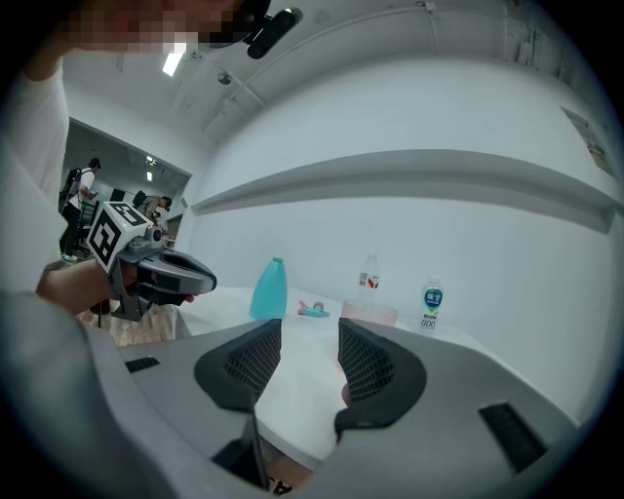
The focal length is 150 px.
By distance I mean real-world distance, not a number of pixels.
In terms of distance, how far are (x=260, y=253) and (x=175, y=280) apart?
98.9 cm

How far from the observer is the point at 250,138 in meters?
1.497

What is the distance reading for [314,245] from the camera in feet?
2.873

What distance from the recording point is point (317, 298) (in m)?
0.650

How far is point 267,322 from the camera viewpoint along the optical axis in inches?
4.00

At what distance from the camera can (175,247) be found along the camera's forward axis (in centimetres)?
216.9

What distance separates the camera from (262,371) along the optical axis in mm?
84

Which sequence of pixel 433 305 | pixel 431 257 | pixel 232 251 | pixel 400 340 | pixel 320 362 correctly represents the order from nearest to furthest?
pixel 400 340
pixel 320 362
pixel 433 305
pixel 431 257
pixel 232 251

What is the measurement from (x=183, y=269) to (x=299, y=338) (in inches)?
8.99

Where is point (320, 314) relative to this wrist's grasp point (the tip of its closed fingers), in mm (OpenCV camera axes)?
(34, 139, 292)

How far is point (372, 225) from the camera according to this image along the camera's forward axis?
717mm

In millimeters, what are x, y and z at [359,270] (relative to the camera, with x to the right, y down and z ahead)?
(240, 114, 703)

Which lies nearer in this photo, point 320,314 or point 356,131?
point 320,314

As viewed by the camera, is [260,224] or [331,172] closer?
[331,172]

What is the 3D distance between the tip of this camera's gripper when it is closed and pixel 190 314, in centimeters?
26.1

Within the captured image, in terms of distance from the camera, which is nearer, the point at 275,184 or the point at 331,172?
the point at 331,172

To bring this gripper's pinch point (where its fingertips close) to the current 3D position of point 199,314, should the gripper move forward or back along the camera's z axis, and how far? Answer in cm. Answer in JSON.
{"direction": "forward", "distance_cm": 12.7}

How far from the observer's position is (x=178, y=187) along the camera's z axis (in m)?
2.891

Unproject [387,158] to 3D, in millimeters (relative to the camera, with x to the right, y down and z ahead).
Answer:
(388, -451, 628)

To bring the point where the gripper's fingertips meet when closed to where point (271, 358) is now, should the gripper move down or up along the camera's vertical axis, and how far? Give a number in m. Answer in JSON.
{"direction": "down", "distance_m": 0.032}

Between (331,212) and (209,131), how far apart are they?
11.559ft

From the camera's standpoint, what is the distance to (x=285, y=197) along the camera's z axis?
43.91 inches

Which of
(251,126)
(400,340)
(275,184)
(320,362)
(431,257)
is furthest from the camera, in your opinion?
(251,126)

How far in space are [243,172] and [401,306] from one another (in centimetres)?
166.0

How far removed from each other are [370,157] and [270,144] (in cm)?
97.1

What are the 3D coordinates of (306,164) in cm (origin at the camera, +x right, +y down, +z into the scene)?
(-2.6, -52.0, 84.5)

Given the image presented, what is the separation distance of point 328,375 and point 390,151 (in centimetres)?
84.0
